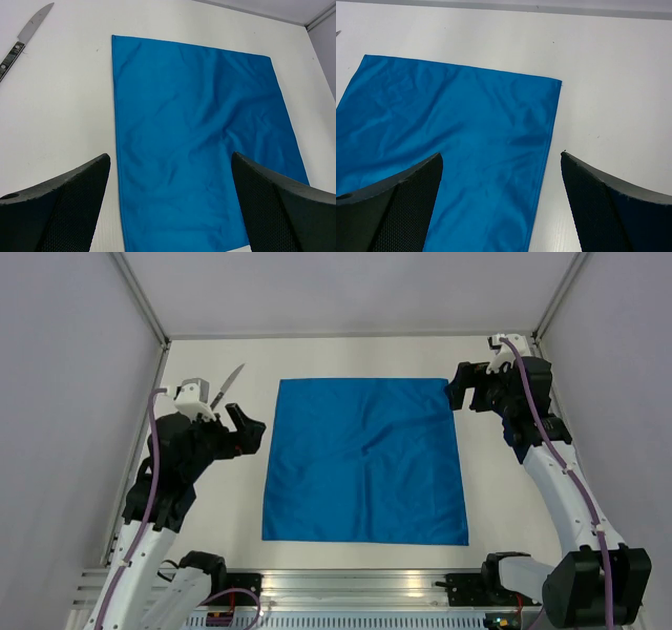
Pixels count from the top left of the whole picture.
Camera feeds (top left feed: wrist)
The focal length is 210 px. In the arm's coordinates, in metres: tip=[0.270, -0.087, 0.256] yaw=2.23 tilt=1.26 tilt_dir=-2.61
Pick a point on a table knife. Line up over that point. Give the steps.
Table knife: at (23, 39)
Spot straight below the gripper: (120, 183)
Error right in the image ≈ -0.199 m
Error up in the image ≈ 0.252 m
Image right, in the arm's axes = (cos(yaw), sin(yaw)) = (cos(2.23), sin(2.23)) = (-0.612, 0.790)
Image up, in the arm's axes = (-sin(yaw), cos(yaw)) = (-0.790, -0.612)
Move = error right × image right + error up × image up = -0.199 × (-0.612, 0.790) + 0.252 × (-0.790, -0.612) = (-0.077, -0.311) m
Target = tip + move = (0.270, -0.087) + (-0.077, -0.311) = (0.193, -0.398) m
Distance to move = √((-0.077)² + (-0.311)²) = 0.320 m
Already lined up (within 0.02 m)? 0.320 ≥ 0.02, so no
